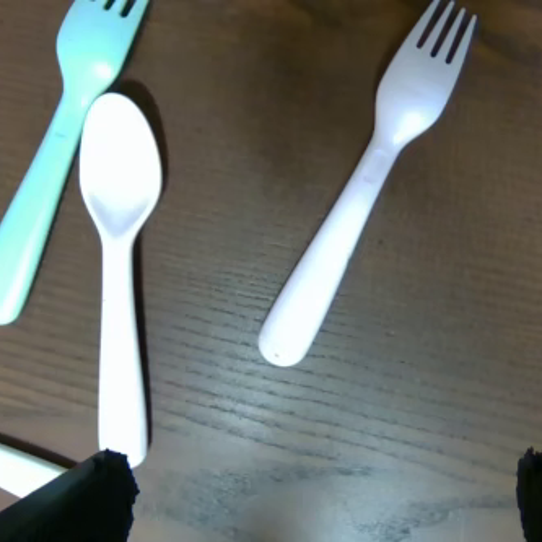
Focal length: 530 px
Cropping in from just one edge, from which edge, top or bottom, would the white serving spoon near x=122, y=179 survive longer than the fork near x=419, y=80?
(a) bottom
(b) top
b

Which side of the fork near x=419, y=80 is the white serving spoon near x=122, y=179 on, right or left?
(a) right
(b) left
b

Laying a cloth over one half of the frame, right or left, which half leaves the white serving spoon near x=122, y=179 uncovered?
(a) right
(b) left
a

